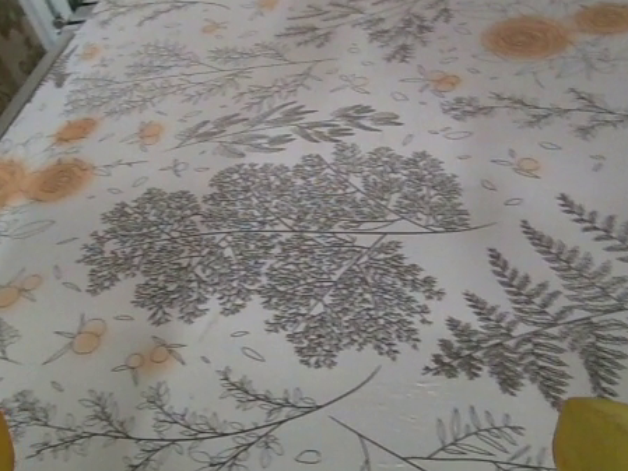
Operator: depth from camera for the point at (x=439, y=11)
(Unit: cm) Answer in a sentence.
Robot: The estimated depth of the point at (x=439, y=11) from the camera is 30.8 centimetres.
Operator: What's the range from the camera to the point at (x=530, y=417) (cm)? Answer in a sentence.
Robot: The distance between the camera and the point at (x=530, y=417) comes out to 15.9 centimetres.
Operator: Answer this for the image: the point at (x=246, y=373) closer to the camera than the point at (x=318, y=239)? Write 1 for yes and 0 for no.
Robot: 1
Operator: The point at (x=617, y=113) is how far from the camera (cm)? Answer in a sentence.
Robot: The point at (x=617, y=113) lies at roughly 23.5 centimetres from the camera.
